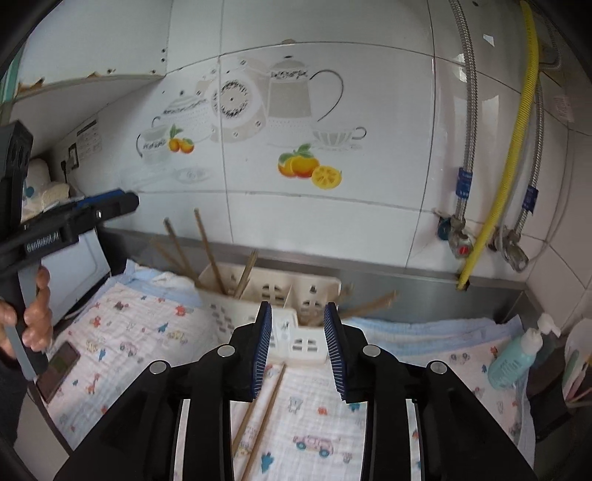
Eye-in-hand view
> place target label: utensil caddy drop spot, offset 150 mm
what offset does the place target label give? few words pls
150 mm
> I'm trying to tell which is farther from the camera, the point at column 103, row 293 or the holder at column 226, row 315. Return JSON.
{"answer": "point at column 103, row 293"}
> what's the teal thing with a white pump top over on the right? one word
Bottle
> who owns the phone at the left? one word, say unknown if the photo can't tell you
Unknown
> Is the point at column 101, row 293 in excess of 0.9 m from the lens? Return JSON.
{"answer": false}
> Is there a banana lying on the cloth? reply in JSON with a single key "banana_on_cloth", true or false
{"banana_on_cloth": false}
